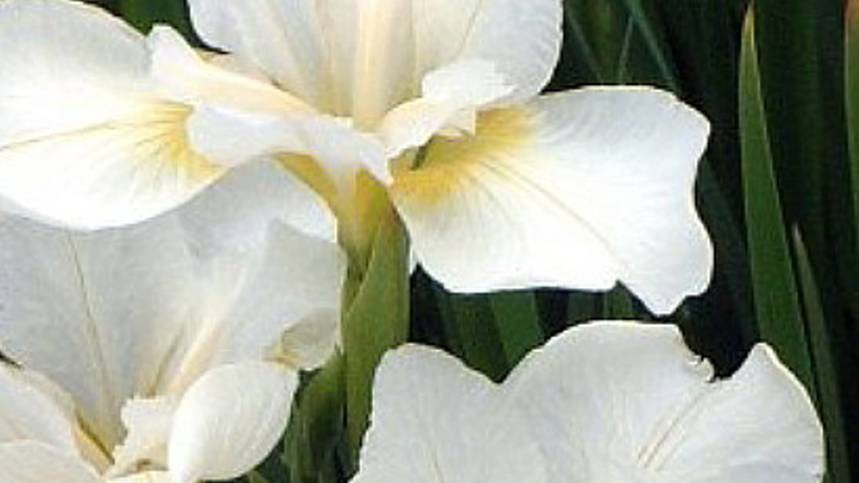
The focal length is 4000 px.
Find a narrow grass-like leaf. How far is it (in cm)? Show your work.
Location: (768, 219)
Edge pixels: (749, 12), (802, 379)
Apparent size = √((802 - 749)² + (379 - 12)²) = 371 px
True size ≈ 5.5 cm
Distance = focal length · true size / apparent size = 4000 · 5.5 / 371 = 59.3 cm
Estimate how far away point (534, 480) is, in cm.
50.8
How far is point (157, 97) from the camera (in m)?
0.526
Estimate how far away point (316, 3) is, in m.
0.527
